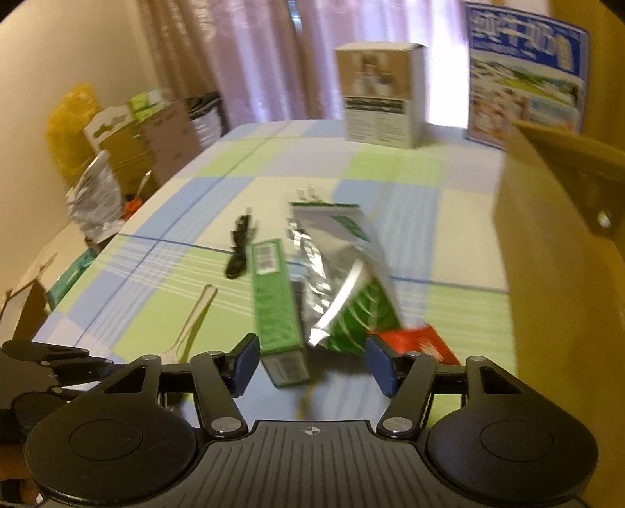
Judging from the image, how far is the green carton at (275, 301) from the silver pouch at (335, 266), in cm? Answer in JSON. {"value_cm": 6.7}
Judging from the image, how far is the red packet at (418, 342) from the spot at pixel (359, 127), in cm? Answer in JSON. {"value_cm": 41.7}
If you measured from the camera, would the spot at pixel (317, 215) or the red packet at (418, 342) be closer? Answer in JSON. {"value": "red packet at (418, 342)"}
